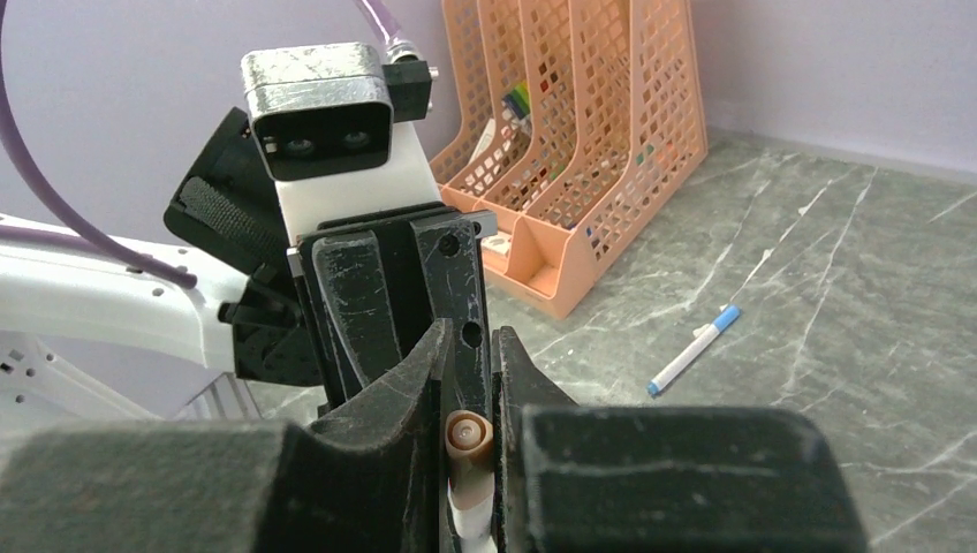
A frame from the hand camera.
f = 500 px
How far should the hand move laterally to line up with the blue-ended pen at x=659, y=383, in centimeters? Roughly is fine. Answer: From here, 16 centimeters to the right.
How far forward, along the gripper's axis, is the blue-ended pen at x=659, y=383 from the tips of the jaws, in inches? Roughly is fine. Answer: 6 inches in the pointing direction.
